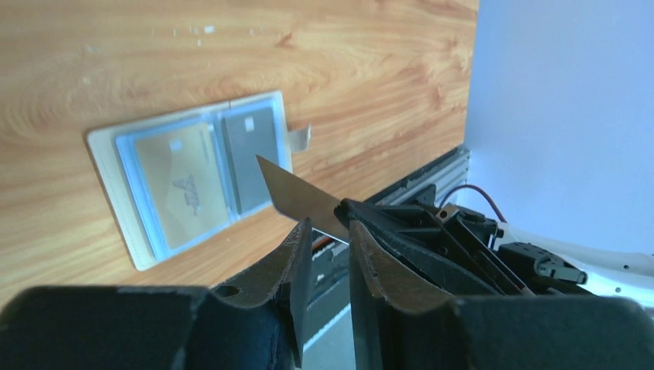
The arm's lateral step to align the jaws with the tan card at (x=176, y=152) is 4.4 inches left.
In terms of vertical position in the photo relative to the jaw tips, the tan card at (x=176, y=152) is further up.
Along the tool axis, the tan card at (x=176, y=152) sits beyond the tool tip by 3.5 inches.
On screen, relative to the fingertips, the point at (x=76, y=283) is lower.
